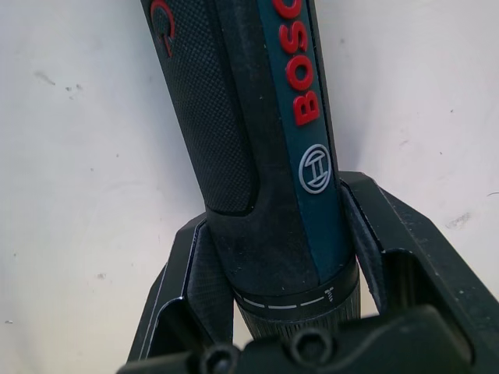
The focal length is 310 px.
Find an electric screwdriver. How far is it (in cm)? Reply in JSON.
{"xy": [242, 60], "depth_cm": 5.9}
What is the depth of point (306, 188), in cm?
6.8
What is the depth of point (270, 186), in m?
0.07
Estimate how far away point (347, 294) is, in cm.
8.0
